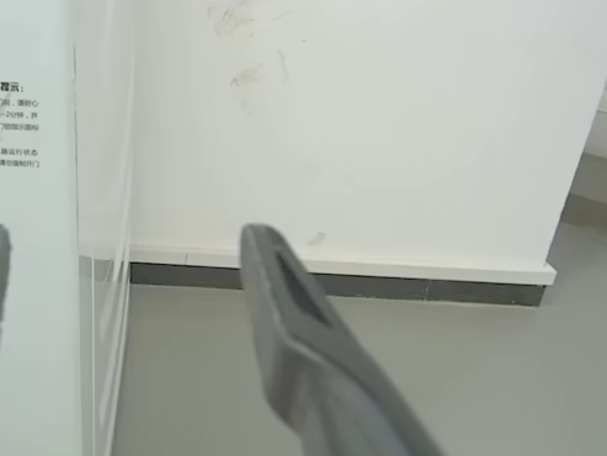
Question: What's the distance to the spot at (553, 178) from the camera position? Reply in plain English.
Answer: The camera sees the spot at (553, 178) at a depth of 107.0 cm.

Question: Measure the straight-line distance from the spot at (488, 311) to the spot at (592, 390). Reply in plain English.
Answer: The segment joining the spot at (488, 311) and the spot at (592, 390) has a length of 19.4 cm.

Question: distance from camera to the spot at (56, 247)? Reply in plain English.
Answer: The spot at (56, 247) sits 32.6 cm from the camera.

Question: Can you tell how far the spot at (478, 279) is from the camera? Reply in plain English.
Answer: The spot at (478, 279) has a depth from the camera of 111.4 cm.

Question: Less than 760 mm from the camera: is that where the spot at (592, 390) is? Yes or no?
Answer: No

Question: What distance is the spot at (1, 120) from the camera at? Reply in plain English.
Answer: The spot at (1, 120) lies at roughly 28.5 cm from the camera.

